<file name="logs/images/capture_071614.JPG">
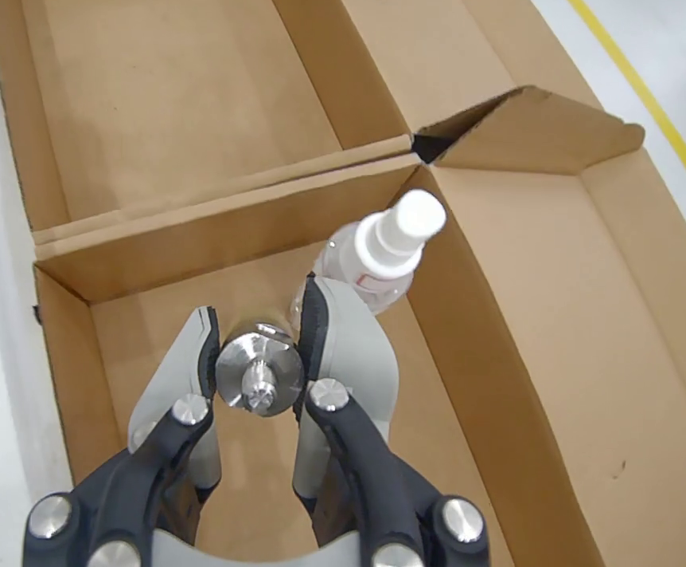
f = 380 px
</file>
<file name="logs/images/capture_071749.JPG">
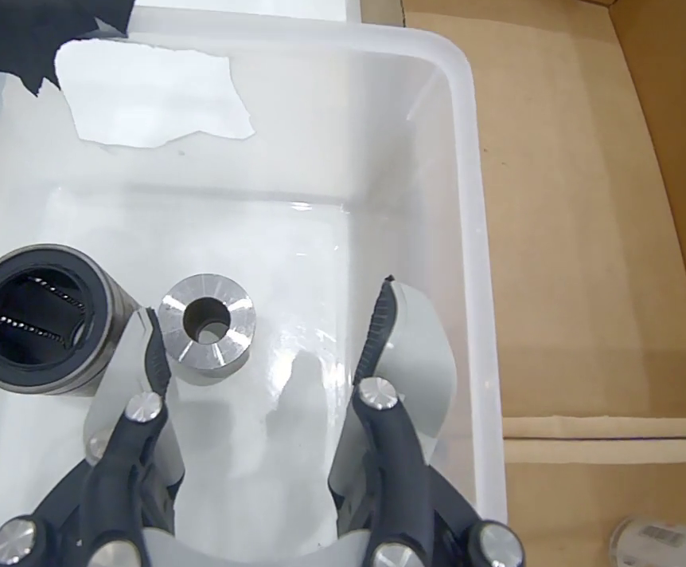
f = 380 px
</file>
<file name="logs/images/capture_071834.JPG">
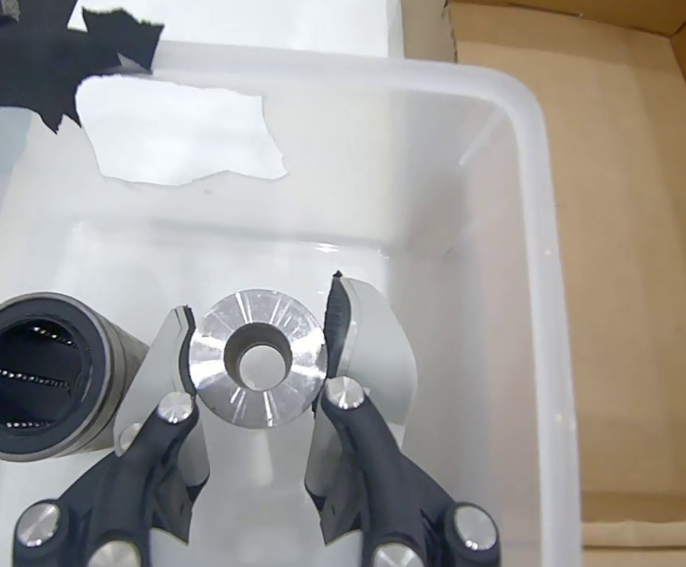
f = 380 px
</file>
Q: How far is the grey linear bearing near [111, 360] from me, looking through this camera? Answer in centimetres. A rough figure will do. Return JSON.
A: {"result_cm": 10}
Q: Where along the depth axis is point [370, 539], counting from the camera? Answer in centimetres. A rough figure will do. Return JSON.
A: {"result_cm": 6}
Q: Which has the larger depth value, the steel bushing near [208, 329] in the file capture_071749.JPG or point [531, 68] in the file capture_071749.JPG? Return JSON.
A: {"result": "point [531, 68] in the file capture_071749.JPG"}
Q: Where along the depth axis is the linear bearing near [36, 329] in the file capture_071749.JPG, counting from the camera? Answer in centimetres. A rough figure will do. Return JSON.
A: {"result_cm": 13}
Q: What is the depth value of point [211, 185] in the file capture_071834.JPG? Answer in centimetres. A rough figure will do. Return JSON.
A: {"result_cm": 16}
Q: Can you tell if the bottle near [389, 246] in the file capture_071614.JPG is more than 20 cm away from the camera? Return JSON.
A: {"result": false}
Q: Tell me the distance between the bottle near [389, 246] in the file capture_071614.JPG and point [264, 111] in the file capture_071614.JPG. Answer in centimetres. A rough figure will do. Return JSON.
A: {"result_cm": 21}
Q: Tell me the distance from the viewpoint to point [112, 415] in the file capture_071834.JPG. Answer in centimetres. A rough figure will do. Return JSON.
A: {"result_cm": 11}
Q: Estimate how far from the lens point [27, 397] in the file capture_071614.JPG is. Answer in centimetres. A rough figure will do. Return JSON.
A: {"result_cm": 12}
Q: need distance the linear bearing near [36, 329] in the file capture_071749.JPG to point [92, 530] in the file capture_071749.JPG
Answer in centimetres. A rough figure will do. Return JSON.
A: {"result_cm": 12}
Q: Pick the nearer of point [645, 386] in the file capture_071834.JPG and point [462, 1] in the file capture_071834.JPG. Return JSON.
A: {"result": "point [645, 386] in the file capture_071834.JPG"}
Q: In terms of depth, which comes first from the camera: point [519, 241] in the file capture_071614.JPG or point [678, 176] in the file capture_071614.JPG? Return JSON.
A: {"result": "point [519, 241] in the file capture_071614.JPG"}
